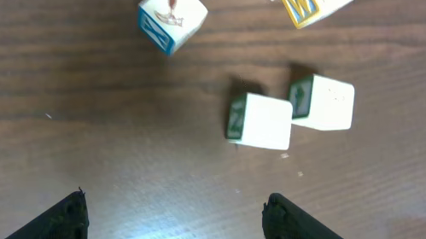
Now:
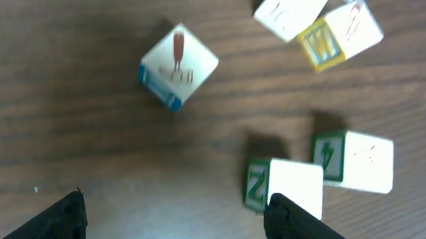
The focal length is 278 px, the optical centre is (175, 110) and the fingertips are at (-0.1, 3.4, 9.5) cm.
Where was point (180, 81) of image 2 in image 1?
[174, 26]
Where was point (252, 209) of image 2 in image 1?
[232, 142]
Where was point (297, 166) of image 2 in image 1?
[270, 101]
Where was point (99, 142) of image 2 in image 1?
[102, 79]
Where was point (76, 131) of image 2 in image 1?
[82, 69]
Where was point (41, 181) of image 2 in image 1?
[52, 110]
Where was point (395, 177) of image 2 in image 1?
[354, 117]
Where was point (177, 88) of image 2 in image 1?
[171, 32]
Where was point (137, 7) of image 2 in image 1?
out of view
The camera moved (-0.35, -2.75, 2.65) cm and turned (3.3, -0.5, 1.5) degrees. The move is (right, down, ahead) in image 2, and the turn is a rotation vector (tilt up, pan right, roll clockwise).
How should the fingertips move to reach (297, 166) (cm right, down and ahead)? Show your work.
Same point in image 1: (270, 101)
Lens distortion: small
Without the rotation = (270, 101) rotated by (-3.3, 0.5, -1.5) degrees = (273, 114)
Parallax in y = 114 - 166 = -52 px
Pixels from centre = 114 - 110 = 4 px
Depth = (focal length * move down - pixels from centre * move ahead) / parallax = (278 * (-2.75) - 4 * 2.65) / (-52) = (-764.5 - 10.6) / (-52) = -775.1 / (-52) = 14.9 cm
Right of the camera = (x - centre x) * depth / focal length = (297 - 175) * 14.9 / 278 = 6.5 cm
Down from the camera = (y - centre y) * depth / focal length = (166 - 110) * 14.9 / 278 = 3.0 cm
From the fingertips = (right, down, depth) - fingertips = (6.5, 3.0, 14.9) - (-0.1, 3.4, 9.5) = (6.6, -0.4, 5.4) cm
Between the fingers? no
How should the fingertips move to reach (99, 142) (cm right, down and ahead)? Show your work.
Same point in image 1: (102, 79)
Lens distortion: small
Without the rotation = (102, 79) rotated by (-3.3, 0.5, -1.5) degrees = (104, 97)
Parallax in y = 97 - 142 = -45 px
Pixels from centre = 97 - 110 = -13 px
Depth = (focal length * move down - pixels from centre * move ahead) / parallax = (278 * (-2.75) - (-13) * 2.65) / (-45) = (-764.5 - (-34.45)) / (-45) = -730.05 / (-45) = 16.2 cm
Right of the camera = (x - centre x) * depth / focal length = (99 - 175) * 16.2 / 278 = -4.4 cm
Down from the camera = (y - centre y) * depth / focal length = (142 - 110) * 16.2 / 278 = 1.9 cm
From the fingertips = (right, down, depth) - fingertips = (-4.4, 1.9, 16.2) - (-0.1, 3.4, 9.5) = (-4.3, -1.5, 6.7) cm
Between the fingers? no
